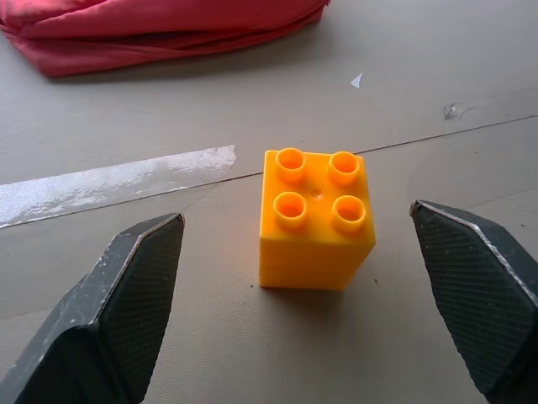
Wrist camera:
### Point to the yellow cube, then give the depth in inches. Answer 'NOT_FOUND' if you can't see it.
(315,220), 4 inches

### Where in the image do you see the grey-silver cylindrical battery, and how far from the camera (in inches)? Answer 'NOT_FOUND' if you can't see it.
NOT_FOUND

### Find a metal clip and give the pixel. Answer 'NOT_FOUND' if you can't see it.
NOT_FOUND

